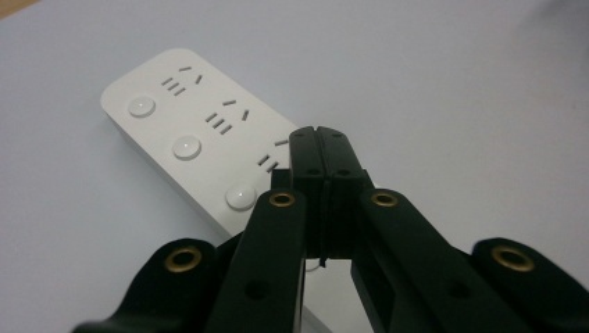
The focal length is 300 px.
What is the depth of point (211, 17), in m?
0.273
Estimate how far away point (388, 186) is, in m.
0.186
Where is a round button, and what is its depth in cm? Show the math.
Pixel: (186, 144)
Endpoints: (172, 148), (200, 148)
Size in pixels = 200 − 172 = 28 px
True size ≈ 1.5 cm
Depth = focal length × true size / size in pixels = 300 × 1.5 / 28 = 16.1 cm
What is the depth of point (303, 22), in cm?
26.9
